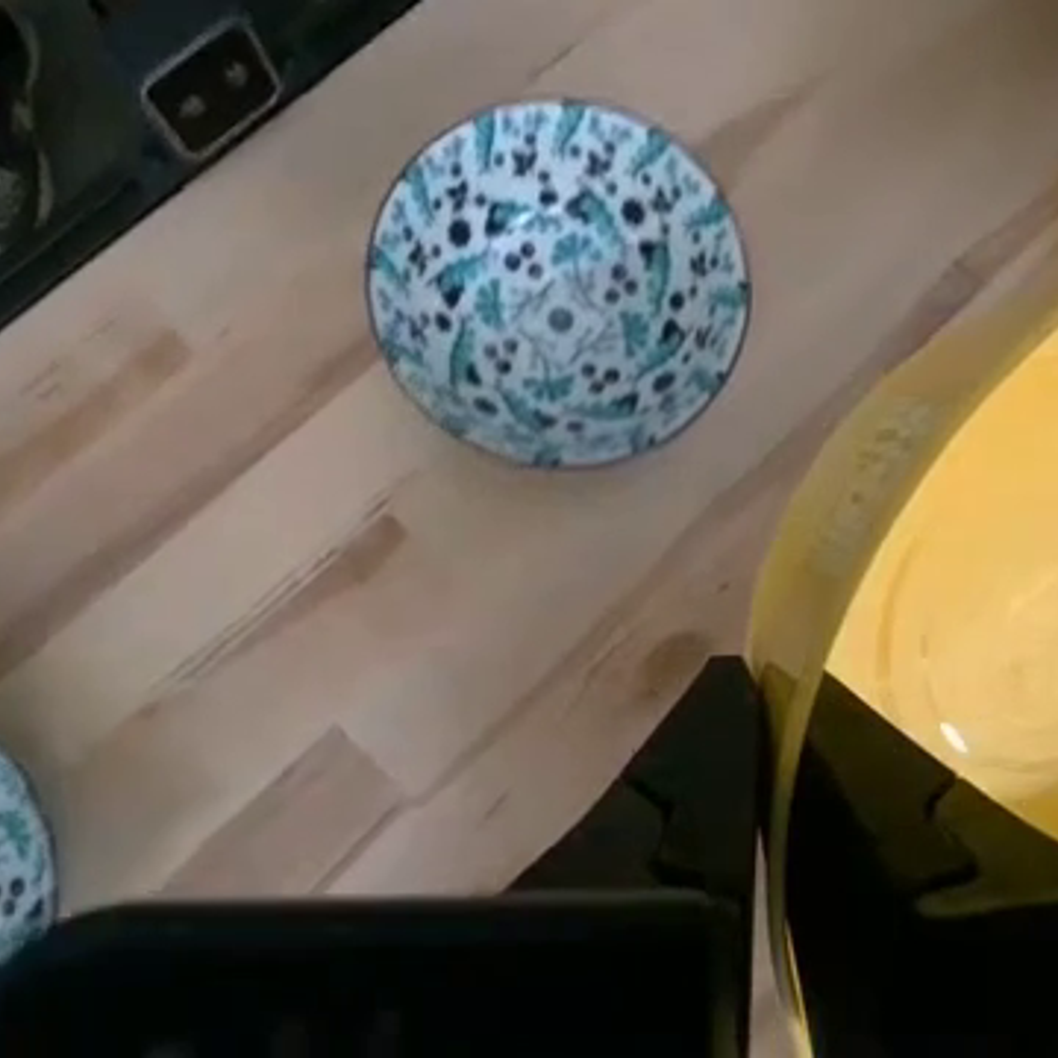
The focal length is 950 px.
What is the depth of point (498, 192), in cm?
33.7
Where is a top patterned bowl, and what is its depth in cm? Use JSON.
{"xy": [556, 274], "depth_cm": 35.6}
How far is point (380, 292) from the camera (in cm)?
30.4
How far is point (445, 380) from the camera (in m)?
0.325
